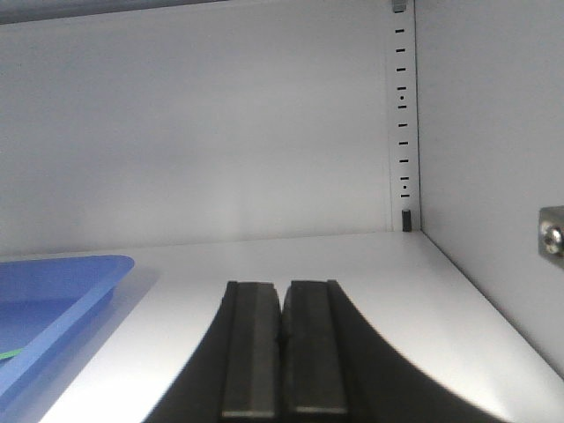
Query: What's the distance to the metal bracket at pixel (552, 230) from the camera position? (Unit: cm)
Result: 13.8 centimetres
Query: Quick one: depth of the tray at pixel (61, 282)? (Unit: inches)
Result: 14.6 inches
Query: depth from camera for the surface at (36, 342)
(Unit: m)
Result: 0.249 metres
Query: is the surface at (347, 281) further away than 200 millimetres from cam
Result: Yep
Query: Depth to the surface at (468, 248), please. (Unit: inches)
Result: 14.3 inches
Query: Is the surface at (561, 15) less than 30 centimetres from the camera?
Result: Yep
